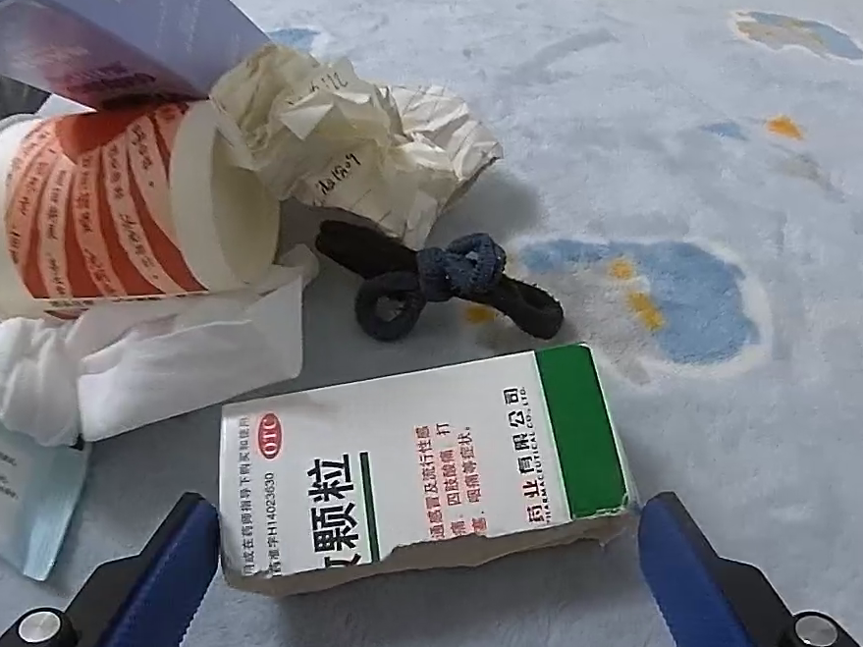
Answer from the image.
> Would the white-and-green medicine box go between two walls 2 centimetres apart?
no
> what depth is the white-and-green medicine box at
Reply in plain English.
Somewhere near 11.2 centimetres.
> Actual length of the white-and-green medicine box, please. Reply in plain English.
I'd say 7.8 centimetres.
